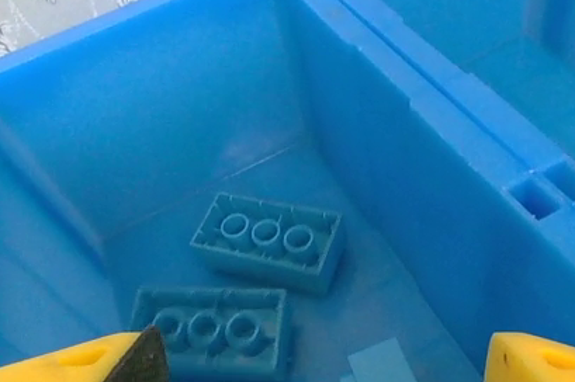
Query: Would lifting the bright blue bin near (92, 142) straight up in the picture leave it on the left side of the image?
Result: Yes.
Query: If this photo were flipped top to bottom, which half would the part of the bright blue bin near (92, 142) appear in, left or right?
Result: Left.
